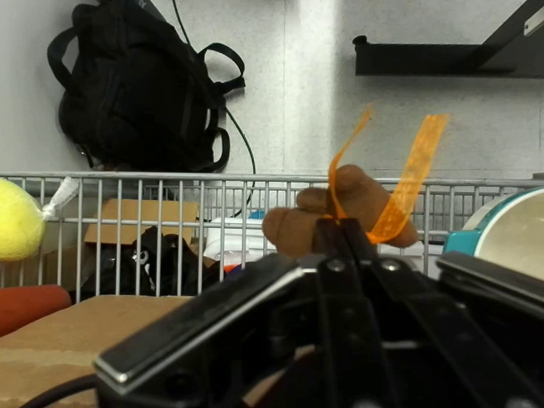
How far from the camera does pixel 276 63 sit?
3.663 ft

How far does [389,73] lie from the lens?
0.993 meters

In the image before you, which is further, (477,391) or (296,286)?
(296,286)

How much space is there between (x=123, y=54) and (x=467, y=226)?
25.34 inches

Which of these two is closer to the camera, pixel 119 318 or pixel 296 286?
pixel 296 286

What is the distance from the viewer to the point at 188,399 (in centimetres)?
8.6

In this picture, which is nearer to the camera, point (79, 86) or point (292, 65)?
point (79, 86)

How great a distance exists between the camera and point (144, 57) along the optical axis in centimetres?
76.0

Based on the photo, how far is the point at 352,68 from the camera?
1090 mm

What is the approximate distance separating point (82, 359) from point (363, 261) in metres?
0.180

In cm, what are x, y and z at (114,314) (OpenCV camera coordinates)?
(-12.2, 8.5, 33.2)

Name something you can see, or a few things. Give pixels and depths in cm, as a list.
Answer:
- brown plush toy (365,198): 17.9 cm

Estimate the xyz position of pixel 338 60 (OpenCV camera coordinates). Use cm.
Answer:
(16.8, -36.3, 109.5)

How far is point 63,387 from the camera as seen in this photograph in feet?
0.555

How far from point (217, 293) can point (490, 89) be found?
1.121 metres

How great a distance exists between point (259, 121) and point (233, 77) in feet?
0.421

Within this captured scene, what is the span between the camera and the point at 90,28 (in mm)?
762

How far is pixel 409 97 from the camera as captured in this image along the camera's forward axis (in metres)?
1.072
